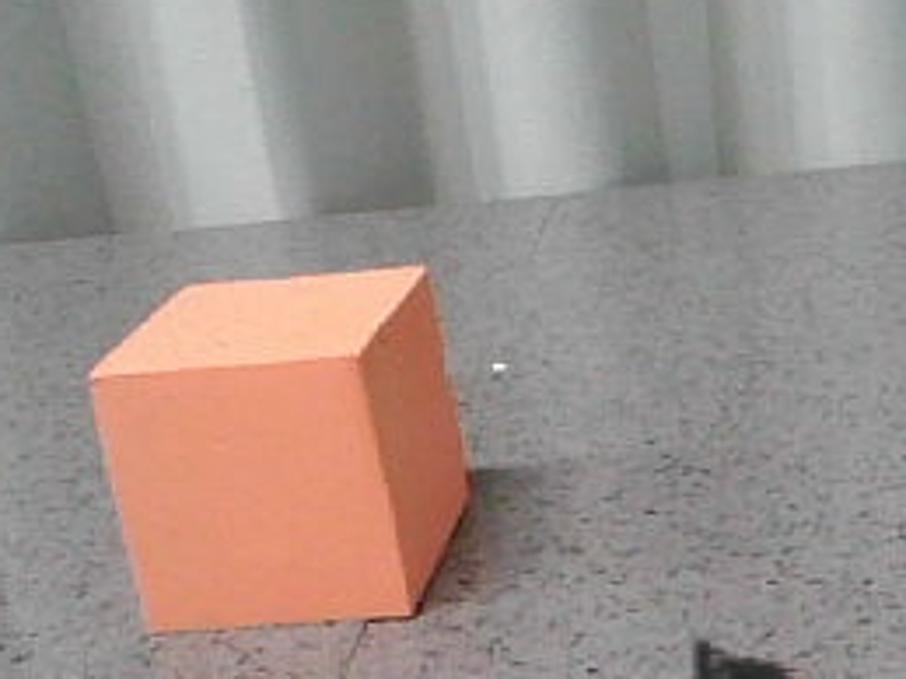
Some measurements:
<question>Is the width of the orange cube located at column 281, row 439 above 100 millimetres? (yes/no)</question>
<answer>No</answer>
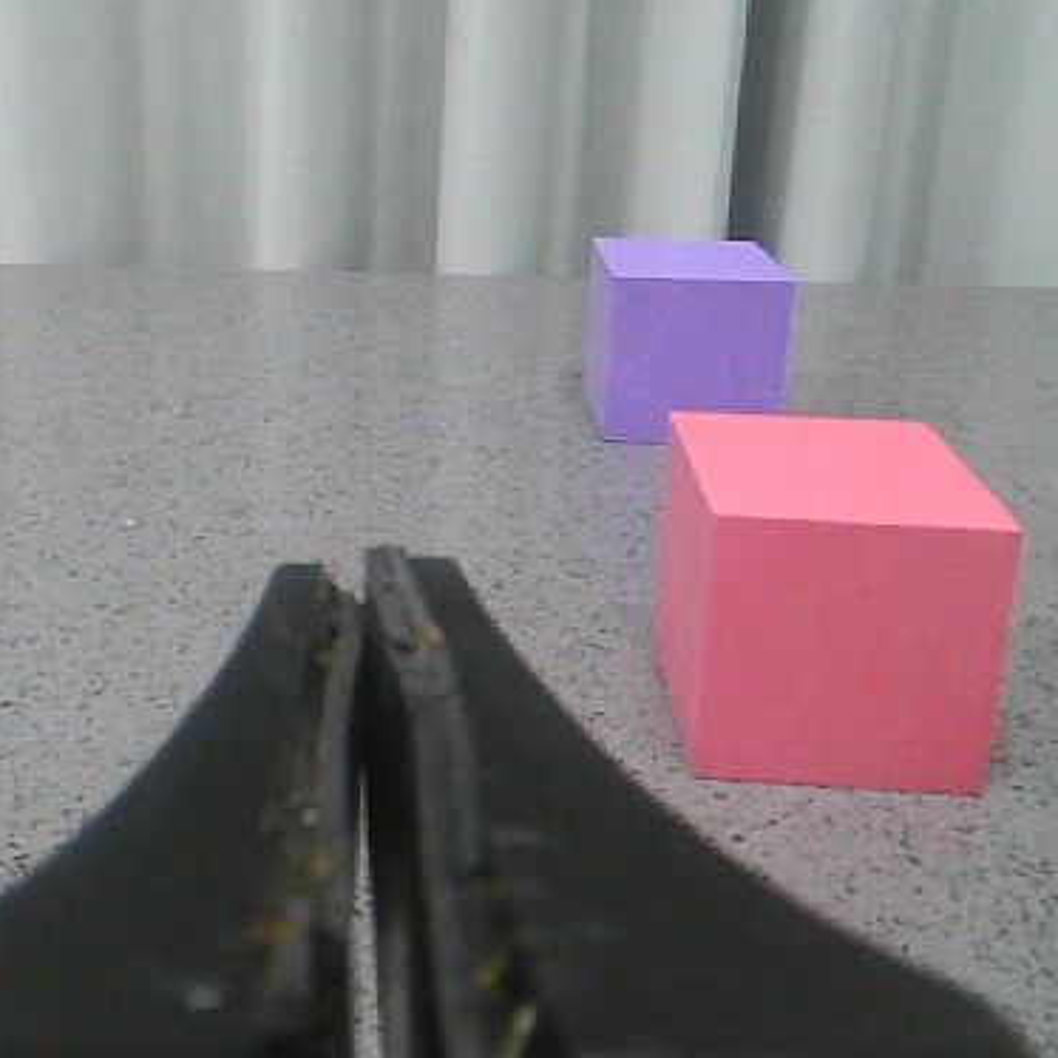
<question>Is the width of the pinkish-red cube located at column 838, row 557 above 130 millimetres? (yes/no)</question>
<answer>No</answer>
